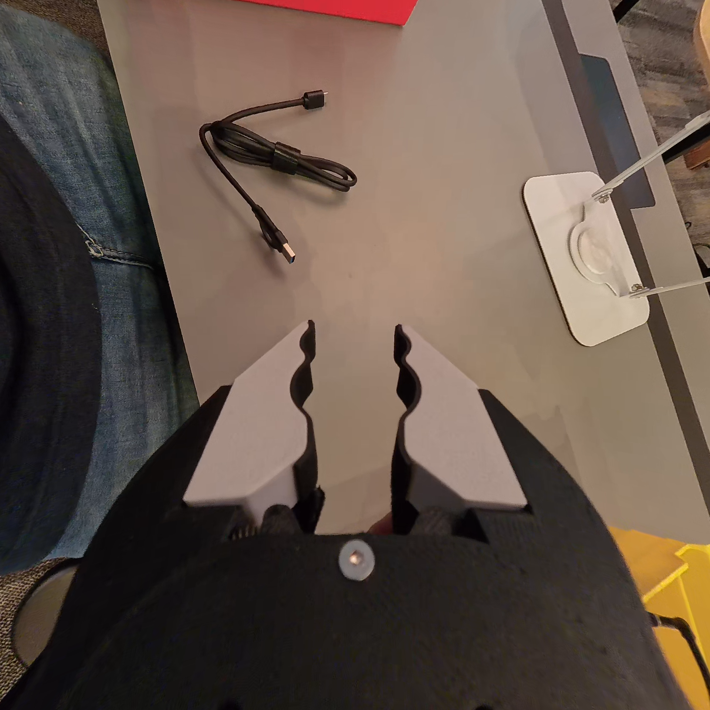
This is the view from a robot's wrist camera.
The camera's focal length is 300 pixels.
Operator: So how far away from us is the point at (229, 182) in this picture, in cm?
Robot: Somewhere near 25.6 cm.
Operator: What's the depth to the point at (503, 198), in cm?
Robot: About 36.4 cm.
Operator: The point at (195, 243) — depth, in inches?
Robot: About 9.5 in.
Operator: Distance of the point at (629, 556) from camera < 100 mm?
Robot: No.
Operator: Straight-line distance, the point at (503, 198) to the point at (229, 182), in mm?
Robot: I'd say 311 mm.
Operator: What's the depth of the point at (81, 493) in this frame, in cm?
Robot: The camera is 23.1 cm from the point at (81, 493).
